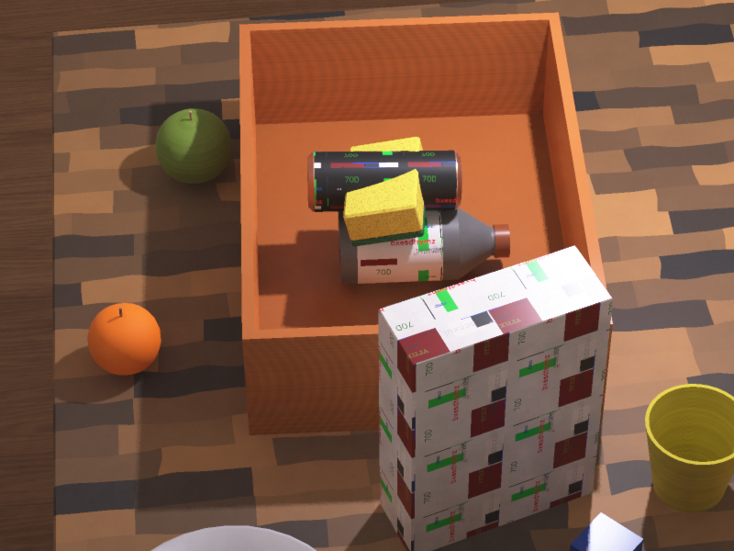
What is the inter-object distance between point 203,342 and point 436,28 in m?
0.377

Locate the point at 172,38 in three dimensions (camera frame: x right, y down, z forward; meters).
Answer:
(-0.198, -0.241, 2.178)

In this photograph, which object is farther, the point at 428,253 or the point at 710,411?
the point at 428,253

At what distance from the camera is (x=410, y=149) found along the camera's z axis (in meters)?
1.890

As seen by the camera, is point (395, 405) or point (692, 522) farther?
point (692, 522)

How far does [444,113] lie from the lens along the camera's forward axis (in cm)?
208.1

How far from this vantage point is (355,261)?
188.5 cm

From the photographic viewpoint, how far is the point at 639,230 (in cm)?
197.7

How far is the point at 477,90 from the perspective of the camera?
2062 mm

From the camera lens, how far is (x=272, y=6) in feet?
11.388

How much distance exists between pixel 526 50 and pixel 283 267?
0.318 m

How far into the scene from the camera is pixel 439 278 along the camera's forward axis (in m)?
1.907

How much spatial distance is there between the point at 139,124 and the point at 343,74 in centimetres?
21.0

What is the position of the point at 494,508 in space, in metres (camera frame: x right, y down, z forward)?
(0.103, 0.187, 1.719)

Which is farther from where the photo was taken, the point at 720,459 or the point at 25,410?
the point at 25,410

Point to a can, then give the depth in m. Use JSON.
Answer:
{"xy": [380, 168], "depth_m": 1.866}

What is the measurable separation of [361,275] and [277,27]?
266mm

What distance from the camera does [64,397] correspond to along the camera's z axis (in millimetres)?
1842

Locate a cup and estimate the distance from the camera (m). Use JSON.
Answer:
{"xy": [692, 437], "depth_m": 1.773}
